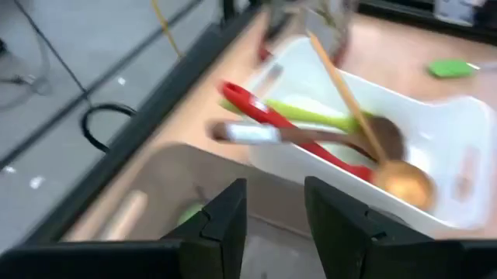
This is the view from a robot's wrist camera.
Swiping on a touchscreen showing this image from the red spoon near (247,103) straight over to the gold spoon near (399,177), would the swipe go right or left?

right

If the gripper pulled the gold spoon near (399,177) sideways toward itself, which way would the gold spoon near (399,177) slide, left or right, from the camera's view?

left

